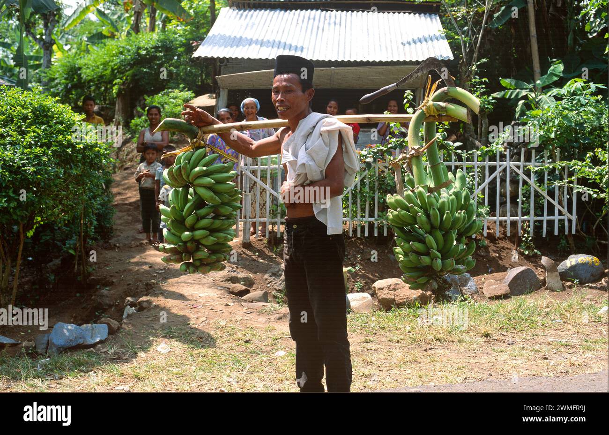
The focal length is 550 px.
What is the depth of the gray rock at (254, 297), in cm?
649.2
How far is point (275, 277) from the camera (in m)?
7.129
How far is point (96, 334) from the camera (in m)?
5.188
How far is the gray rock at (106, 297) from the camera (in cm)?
651.2
